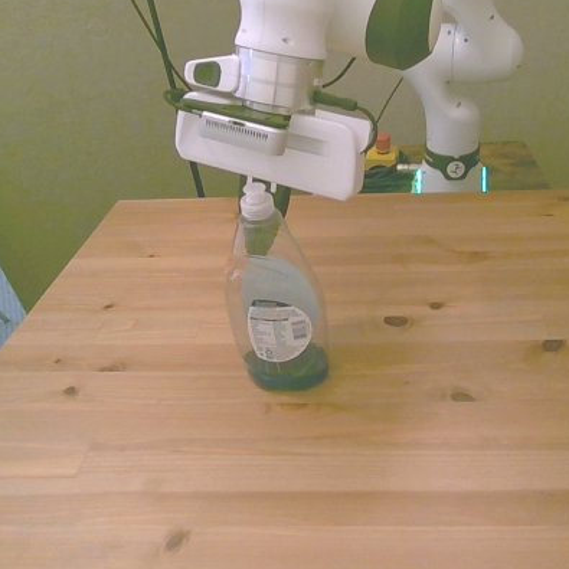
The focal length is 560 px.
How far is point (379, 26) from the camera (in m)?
0.54
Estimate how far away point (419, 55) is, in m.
0.57
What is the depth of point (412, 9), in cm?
53.2
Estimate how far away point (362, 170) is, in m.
0.56
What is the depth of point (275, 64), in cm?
50.3
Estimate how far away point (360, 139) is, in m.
0.54
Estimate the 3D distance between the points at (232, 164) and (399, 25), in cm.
21.4
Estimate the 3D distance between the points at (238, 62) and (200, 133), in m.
0.09
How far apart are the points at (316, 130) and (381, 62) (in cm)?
11.0
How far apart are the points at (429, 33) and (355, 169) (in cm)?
15.3
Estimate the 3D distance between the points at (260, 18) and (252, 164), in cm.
14.0
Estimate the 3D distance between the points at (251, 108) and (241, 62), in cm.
4.3
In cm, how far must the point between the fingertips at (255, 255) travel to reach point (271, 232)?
3.5
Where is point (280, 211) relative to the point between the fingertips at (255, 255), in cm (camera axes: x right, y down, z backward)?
3.0, -4.8, 1.9
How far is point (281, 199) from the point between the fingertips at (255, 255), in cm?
7.5
